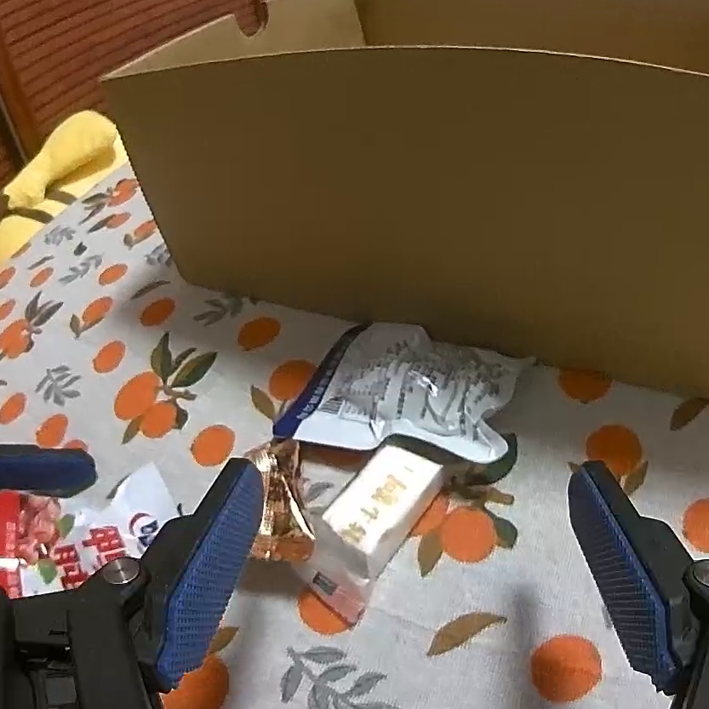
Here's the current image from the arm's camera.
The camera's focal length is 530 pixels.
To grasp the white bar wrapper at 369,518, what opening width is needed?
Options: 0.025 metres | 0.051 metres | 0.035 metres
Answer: 0.025 metres
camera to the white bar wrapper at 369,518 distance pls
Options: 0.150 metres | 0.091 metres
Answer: 0.150 metres
